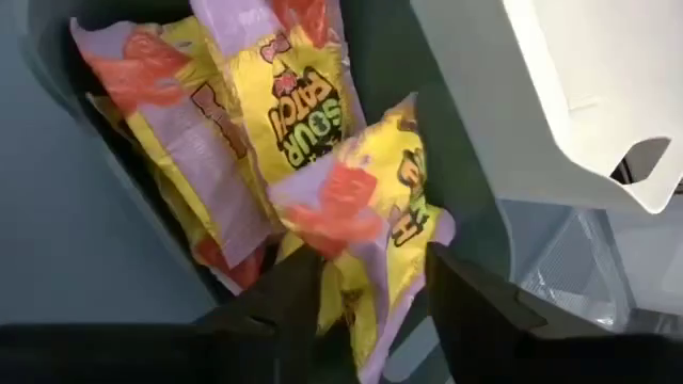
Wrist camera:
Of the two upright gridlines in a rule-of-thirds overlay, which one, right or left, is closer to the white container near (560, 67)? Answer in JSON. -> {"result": "right"}
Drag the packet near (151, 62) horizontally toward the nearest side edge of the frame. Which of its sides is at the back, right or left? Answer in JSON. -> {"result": "right"}
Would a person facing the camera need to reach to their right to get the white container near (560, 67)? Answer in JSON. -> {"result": "no"}
